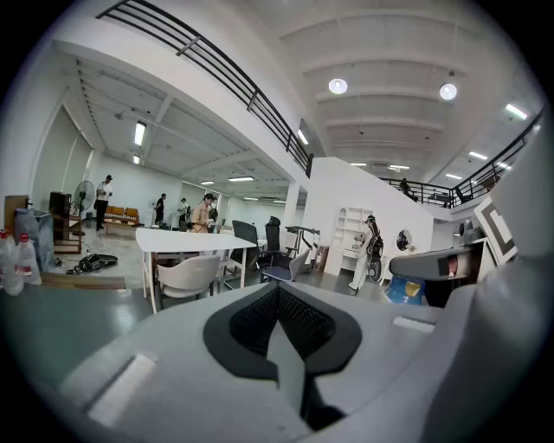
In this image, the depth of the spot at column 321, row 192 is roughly 4.13 m.
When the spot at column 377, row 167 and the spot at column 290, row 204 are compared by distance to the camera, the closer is the spot at column 290, row 204.
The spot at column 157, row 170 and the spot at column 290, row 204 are 5.62 m apart.
